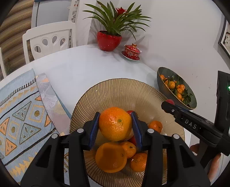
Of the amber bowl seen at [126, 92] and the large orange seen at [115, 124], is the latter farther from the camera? no
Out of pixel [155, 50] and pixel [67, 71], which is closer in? pixel [67, 71]
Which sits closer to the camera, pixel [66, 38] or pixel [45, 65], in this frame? pixel [45, 65]
